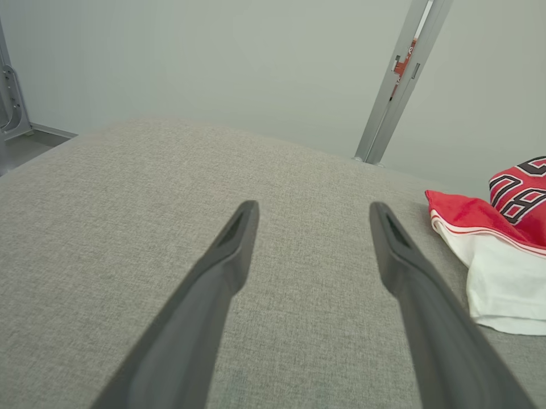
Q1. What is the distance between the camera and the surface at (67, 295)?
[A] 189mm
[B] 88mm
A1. A

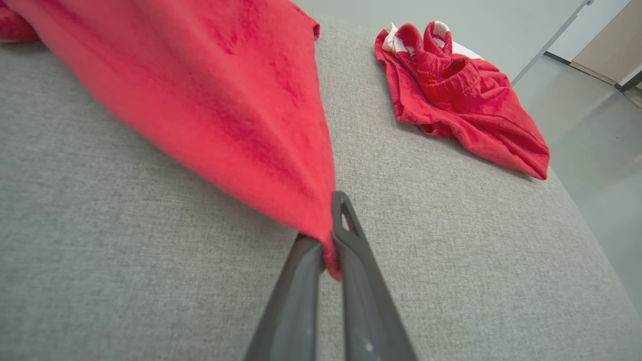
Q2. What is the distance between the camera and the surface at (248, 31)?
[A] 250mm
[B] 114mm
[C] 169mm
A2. C

